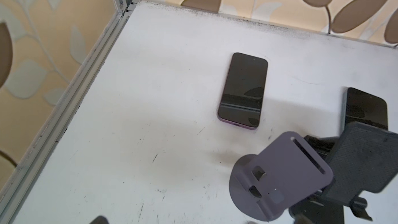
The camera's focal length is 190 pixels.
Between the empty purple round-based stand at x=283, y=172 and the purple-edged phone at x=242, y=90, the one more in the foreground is the empty purple round-based stand.
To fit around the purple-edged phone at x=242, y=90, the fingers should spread 70 mm.
